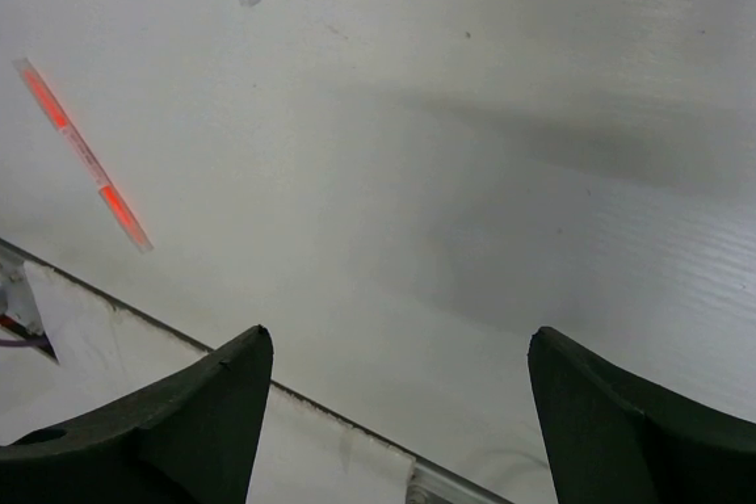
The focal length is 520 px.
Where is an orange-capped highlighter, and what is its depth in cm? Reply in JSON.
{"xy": [34, 82], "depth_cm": 35.1}
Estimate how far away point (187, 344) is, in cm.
39.1
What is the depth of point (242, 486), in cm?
11.9
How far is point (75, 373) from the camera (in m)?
0.519
